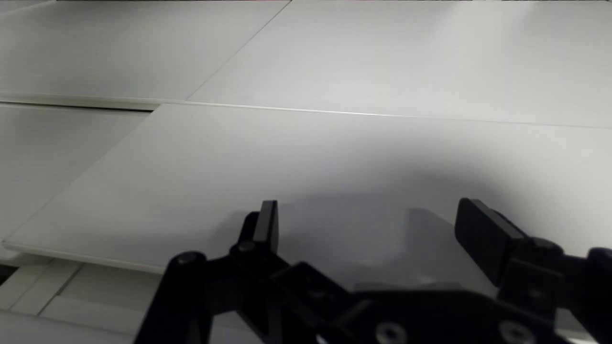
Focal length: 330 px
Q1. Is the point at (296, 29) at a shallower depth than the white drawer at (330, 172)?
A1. no

